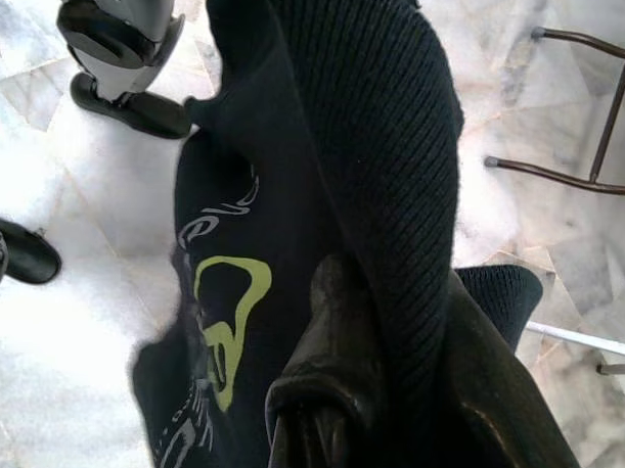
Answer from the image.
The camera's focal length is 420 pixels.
The estimated depth of point (x=142, y=232) from the camera is 707 millimeters.
Seen from the camera, point (x=385, y=307) lies at a depth of 62 millimeters.
Relative to the camera, point (x=369, y=316) sits at a depth of 62 millimeters.
Seen from the camera, point (x=106, y=224) lies at a depth of 688 millimeters.
Measured point to point, point (x=127, y=299) and point (x=369, y=316) are 714 millimeters apart.
Comparing point (x=127, y=299) with point (x=480, y=86), the object at greater depth is point (x=480, y=86).
Looking through the camera, point (x=549, y=272) is about 1054 millimeters away.
